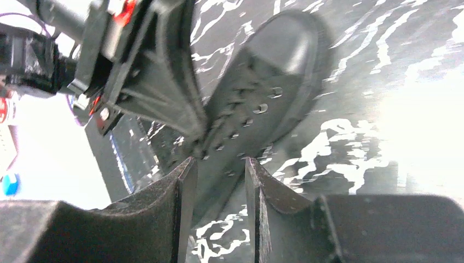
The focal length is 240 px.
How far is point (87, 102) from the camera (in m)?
0.16
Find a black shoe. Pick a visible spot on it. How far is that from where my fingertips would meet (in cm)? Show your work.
Where the fingertips would meet: at (219, 162), depth ≈ 14.9 cm
Black shoe: at (261, 101), depth ≈ 19.5 cm
Forward = object depth − fingertip depth = 19.5 − 14.9 = 4.6 cm
Right of the fingertips ≈ 3.2 cm
Down from the fingertips ≈ -4.5 cm
Straight-line distance = √(forward² + right² + down²) = √(4.6² + 3.2² + (-4.5)²) = 7.2 cm
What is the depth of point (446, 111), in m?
0.17
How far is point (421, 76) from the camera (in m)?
0.18
